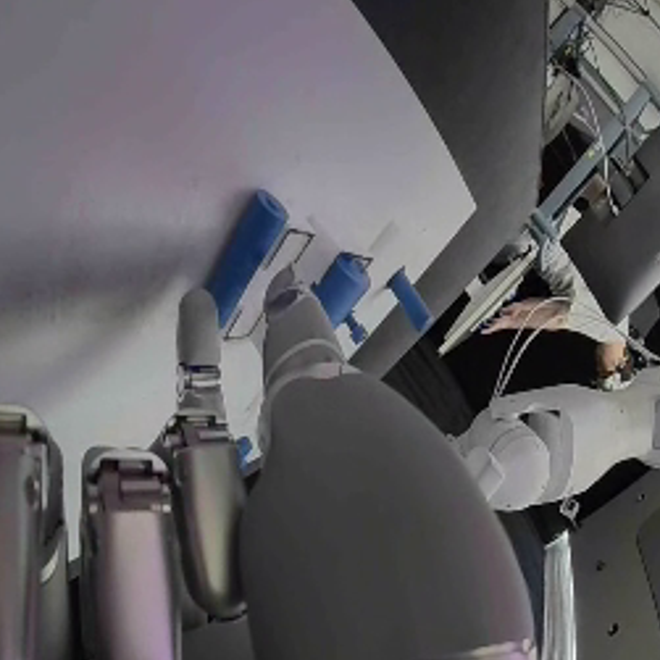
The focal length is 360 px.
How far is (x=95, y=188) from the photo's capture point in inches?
3.16

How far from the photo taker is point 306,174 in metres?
0.146

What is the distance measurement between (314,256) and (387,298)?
0.200 meters

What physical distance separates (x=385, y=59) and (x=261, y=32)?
62 millimetres

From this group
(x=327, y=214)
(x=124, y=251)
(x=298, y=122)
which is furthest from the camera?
(x=327, y=214)

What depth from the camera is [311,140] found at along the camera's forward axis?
0.442ft

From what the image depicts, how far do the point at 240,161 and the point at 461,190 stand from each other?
23.5 cm

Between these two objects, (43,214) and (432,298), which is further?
(432,298)

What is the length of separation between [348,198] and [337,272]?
0.110ft

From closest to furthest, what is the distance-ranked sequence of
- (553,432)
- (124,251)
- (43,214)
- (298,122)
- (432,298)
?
1. (43,214)
2. (124,251)
3. (298,122)
4. (553,432)
5. (432,298)

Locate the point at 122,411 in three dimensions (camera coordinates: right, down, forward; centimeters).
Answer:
(-10.5, 3.1, 15.8)

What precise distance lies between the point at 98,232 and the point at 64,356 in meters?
0.045

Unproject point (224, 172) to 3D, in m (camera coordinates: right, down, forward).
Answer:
(-0.034, -0.043, 0.114)

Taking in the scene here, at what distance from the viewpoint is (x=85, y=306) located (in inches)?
3.97

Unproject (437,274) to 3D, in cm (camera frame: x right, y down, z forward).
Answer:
(13.6, -5.8, 44.7)

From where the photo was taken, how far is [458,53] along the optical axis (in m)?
0.164

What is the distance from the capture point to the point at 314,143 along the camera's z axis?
13.6 cm

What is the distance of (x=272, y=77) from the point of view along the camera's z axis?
10.2 centimetres

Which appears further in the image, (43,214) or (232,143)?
(232,143)

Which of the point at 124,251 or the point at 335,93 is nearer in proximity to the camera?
the point at 124,251

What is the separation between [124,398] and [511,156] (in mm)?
378

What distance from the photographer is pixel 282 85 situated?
0.107 metres

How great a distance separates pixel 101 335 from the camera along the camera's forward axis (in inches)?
4.51
